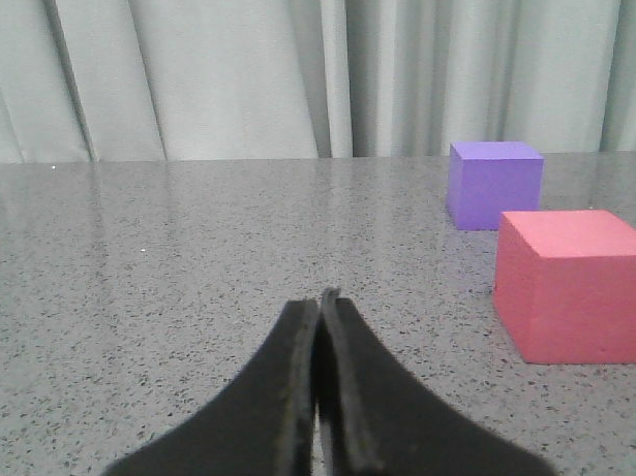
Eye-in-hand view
Input: Do you have the pinkish-red cube in sight? (Y/N)
Output: Y
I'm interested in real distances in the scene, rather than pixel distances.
Input: What distance is there between point (363,149) and point (237,38)? Roughly is fine. Spell it out.
Output: Twenty-one centimetres
Input: Where in the image can you see the purple cube? Write "NOT_FOUND" for anything that's not in the picture.
Output: (494,183)
